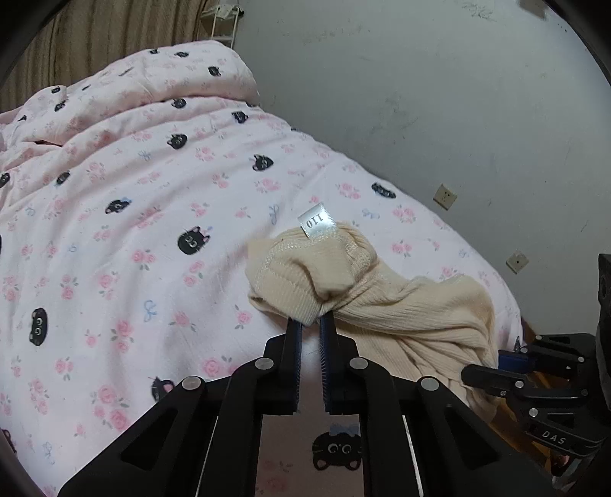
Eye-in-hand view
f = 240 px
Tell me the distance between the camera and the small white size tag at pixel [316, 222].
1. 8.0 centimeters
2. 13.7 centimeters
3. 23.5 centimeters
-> 2
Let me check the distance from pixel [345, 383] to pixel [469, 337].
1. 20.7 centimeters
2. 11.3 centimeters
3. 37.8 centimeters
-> 2
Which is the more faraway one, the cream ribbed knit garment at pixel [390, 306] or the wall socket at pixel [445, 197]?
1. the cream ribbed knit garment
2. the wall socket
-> 2
